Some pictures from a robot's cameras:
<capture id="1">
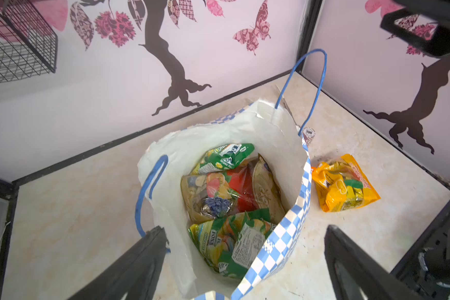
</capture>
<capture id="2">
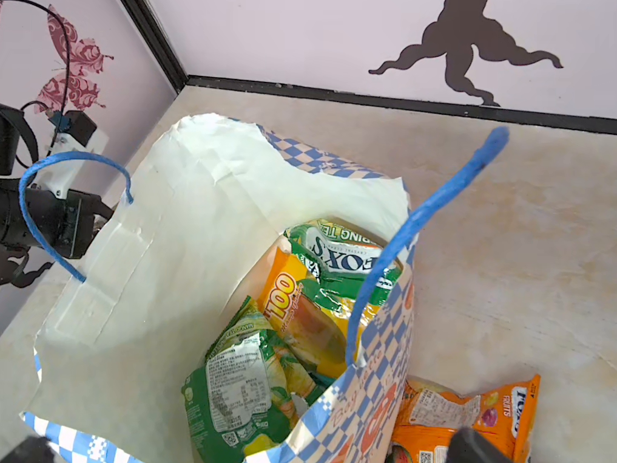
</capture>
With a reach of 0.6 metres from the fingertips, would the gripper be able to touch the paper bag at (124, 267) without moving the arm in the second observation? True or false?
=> True
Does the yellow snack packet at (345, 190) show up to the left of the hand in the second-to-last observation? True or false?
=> False
